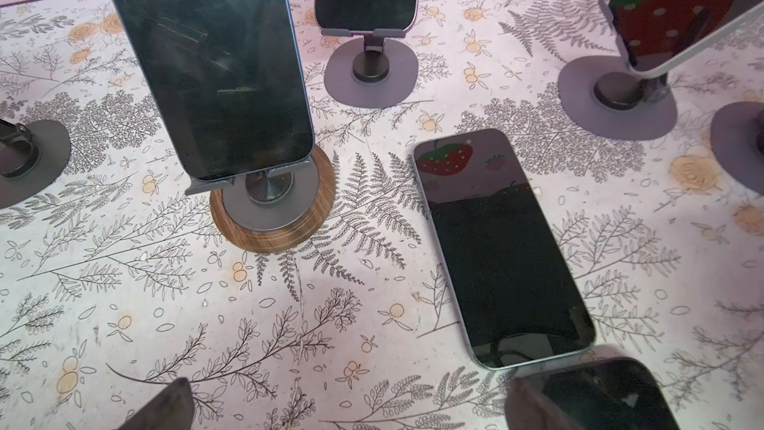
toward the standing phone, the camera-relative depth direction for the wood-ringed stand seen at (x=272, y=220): closer
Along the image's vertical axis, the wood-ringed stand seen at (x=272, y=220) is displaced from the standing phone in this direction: down.
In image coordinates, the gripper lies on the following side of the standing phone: right.
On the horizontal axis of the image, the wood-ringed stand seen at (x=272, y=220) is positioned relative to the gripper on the left.
